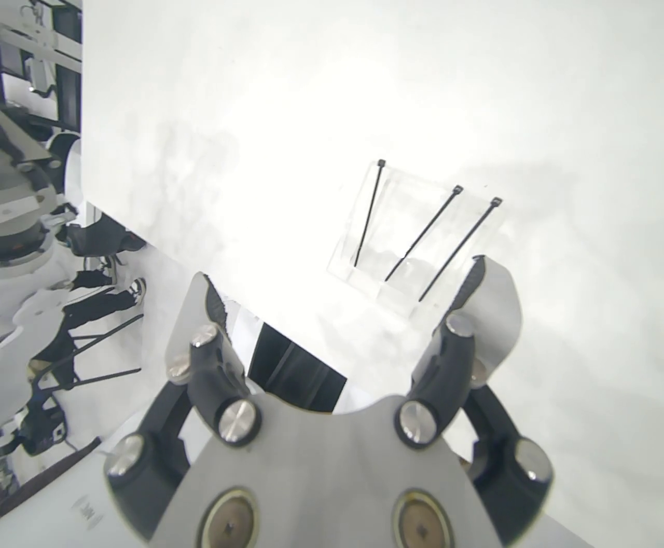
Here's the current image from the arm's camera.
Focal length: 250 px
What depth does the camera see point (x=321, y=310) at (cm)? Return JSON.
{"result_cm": 24.8}
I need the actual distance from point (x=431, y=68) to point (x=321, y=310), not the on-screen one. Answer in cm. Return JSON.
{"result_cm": 22.9}
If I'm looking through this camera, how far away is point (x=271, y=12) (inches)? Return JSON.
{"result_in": 9.2}
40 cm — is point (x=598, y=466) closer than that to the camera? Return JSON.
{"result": true}
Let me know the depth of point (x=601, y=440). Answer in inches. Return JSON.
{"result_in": 6.3}
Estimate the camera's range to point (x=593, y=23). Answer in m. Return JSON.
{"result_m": 0.140}
